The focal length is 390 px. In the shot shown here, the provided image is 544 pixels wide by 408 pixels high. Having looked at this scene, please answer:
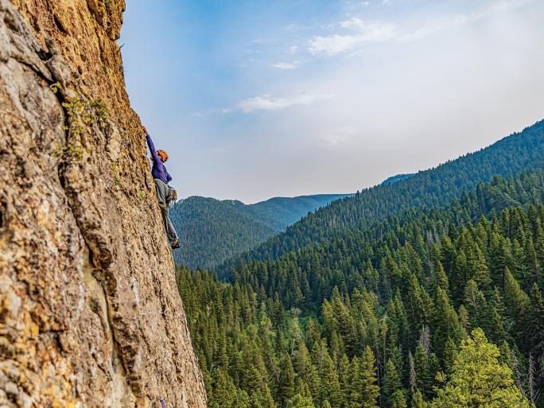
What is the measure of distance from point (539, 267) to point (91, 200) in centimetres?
6982

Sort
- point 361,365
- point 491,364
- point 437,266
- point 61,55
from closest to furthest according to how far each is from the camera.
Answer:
point 61,55 < point 491,364 < point 361,365 < point 437,266

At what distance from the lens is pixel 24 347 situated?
448 centimetres

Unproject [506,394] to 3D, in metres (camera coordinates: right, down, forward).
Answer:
(13.87, 11.27, 23.32)

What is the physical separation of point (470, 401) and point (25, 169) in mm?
28275

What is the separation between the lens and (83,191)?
640 cm

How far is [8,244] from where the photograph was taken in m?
4.56

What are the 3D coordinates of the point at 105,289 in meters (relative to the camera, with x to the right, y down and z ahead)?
(-2.82, 1.45, 6.61)

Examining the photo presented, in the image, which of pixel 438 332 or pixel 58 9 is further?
pixel 438 332

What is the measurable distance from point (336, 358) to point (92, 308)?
5852 centimetres

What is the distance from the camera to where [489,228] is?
7969 centimetres

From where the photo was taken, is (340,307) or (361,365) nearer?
(361,365)

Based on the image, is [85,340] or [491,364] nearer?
[85,340]

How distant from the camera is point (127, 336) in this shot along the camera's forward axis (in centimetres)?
683

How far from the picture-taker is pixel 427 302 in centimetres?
5876

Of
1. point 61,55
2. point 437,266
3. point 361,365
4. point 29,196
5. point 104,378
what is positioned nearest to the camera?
point 29,196

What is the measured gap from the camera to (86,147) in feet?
22.8

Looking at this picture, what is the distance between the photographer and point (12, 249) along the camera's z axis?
4.58 m

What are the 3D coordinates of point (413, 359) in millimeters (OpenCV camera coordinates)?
(17743, 19614, 49400)

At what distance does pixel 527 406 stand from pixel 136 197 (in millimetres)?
27789

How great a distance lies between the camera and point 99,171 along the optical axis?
287 inches

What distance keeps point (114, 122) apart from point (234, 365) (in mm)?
55226

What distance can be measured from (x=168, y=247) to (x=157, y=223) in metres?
1.27
